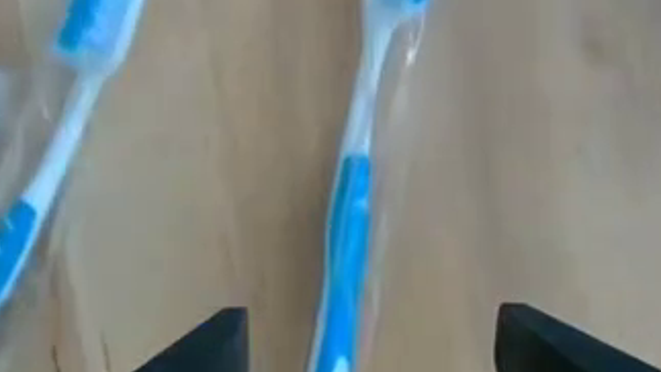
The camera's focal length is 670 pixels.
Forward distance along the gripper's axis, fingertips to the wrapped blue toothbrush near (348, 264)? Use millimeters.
49 millimeters.
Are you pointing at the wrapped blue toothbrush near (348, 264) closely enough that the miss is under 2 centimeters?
Yes.
